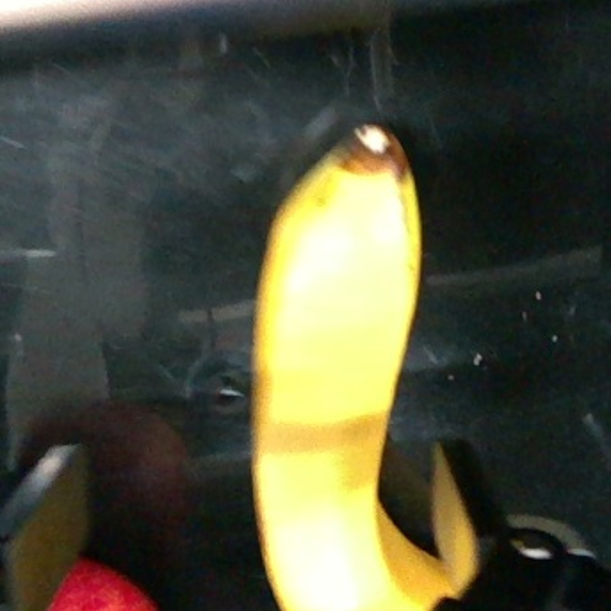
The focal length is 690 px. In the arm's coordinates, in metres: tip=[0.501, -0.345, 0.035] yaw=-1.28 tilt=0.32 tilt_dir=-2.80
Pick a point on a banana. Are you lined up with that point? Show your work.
Banana: pixel (339, 287)
Going straight down, the gripper lands at: (264, 438)
Gap right in the picture ≈ 0.019 m
Gap up in the picture ≈ 0.041 m
Picture right, in the arm's axes = (cos(yaw), sin(yaw)) = (cos(-1.28), sin(-1.28)) = (0.287, -0.958)
Picture up, in the arm's axes = (-sin(yaw), cos(yaw)) = (0.958, 0.287)
Move = gap right × picture right + gap up × picture up = 0.019 × (0.287, -0.958) + 0.041 × (0.958, 0.287) = (0.045, -0.006) m
Goal = tip + move = (0.501, -0.345) + (0.045, -0.006) = (0.546, -0.351) m
Length of the move = √(0.045² + (-0.006)²) = 0.045 m
Lined up (within 0.02 m)? 0.045 ≥ 0.02, so no
